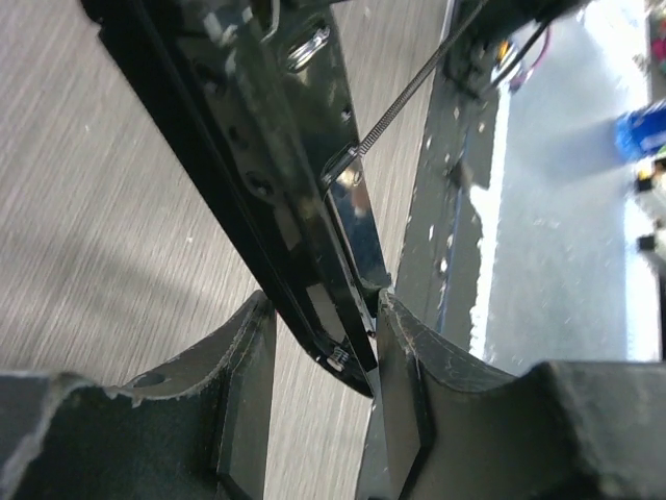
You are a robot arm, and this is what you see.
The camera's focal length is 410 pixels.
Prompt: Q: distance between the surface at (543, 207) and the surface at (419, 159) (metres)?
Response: 0.227 metres

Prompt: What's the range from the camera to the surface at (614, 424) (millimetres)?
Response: 32 millimetres

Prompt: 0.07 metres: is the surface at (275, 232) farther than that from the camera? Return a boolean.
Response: true

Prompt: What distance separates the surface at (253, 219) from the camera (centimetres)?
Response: 9.5 centimetres

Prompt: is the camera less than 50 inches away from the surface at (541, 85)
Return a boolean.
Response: true

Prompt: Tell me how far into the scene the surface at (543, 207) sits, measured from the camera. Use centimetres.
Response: 52.4 centimetres

